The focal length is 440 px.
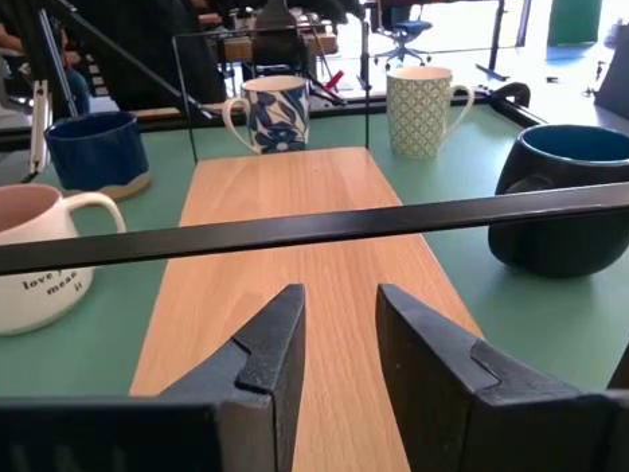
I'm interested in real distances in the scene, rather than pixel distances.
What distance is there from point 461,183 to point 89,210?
0.45 m

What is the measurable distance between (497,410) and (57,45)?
950mm

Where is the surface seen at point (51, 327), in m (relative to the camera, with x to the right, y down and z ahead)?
(-0.201, 0.070, 0.331)

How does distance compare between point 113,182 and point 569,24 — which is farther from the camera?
point 569,24

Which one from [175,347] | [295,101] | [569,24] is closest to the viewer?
[175,347]

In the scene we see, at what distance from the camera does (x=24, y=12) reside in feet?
2.37

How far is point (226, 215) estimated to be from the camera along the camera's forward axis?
14.80 inches

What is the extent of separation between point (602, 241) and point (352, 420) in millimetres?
242

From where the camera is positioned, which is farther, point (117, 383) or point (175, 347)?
point (117, 383)

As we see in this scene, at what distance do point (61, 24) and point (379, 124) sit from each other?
2.007 feet

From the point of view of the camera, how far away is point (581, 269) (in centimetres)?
33.9

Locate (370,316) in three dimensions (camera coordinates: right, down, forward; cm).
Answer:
(3.3, 4.8, 26.0)

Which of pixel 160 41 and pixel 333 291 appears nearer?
pixel 333 291

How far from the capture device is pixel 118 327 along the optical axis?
1.073 ft

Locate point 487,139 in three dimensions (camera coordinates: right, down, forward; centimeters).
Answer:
(27.2, -15.3, 68.8)

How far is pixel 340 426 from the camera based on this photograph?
200 mm

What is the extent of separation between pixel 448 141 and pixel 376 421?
566 millimetres

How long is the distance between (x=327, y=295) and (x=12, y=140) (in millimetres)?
928

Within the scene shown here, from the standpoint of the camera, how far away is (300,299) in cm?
9.6

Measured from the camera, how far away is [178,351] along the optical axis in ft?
0.80

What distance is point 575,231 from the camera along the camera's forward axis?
1.048 feet

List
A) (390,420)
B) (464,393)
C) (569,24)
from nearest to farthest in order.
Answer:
(464,393), (390,420), (569,24)

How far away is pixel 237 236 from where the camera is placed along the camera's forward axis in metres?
0.11
